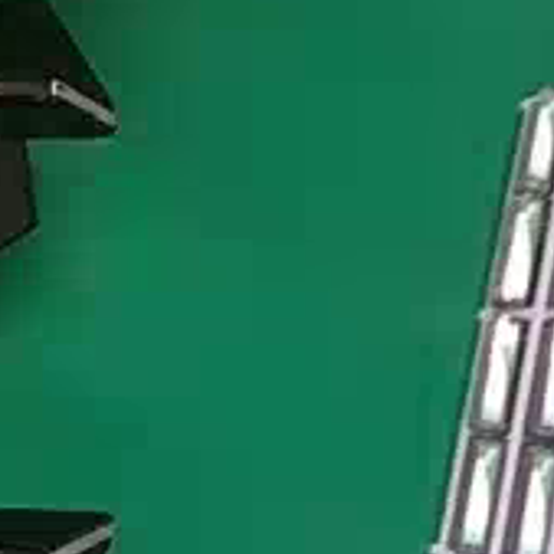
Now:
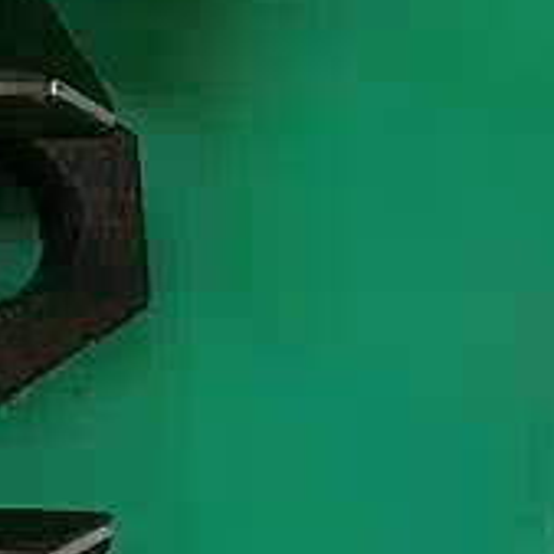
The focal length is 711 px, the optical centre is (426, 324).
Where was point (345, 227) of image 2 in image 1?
[223, 168]
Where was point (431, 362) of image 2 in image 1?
[313, 283]
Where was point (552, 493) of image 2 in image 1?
[439, 396]
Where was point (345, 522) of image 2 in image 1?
[245, 421]
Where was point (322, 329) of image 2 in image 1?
[209, 256]
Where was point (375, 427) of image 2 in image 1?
[265, 340]
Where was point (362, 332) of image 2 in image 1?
[246, 258]
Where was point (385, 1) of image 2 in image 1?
out of view
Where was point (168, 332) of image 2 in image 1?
[69, 261]
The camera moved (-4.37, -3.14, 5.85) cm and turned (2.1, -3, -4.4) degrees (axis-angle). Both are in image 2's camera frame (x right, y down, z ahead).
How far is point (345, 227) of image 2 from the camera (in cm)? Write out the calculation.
Same point in image 1: (223, 168)
Lens distortion: small
Corrected for the turn = (223, 168) rotated by (-2.1, 3, 4.4) degrees = (275, 184)
Parallax in x = 275 - 345 = -70 px
Pixels from centre = 275 - 426 = -151 px
Depth = (focal length · move right - pixels from centre · move ahead) / parallax = (711 · (-4.37) - (-151) · 5.85) / (-70) = (-3107.07 - (-883.35)) / (-70) = -2223.72 / (-70) = 31.8 cm
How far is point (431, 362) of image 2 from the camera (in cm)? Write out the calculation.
Same point in image 1: (313, 283)
Lens distortion: small
Corrected for the turn = (313, 283) rotated by (-2.1, 3, 4.4) degrees = (353, 302)
Parallax in x = 353 - 431 = -78 px
Pixels from centre = 353 - 426 = -73 px
Depth = (focal length · move right - pixels from centre · move ahead) / parallax = (711 · (-4.37) - (-73) · 5.85) / (-78) = (-3107.07 - (-427.05)) / (-78) = -2680.02 / (-78) = 34.4 cm
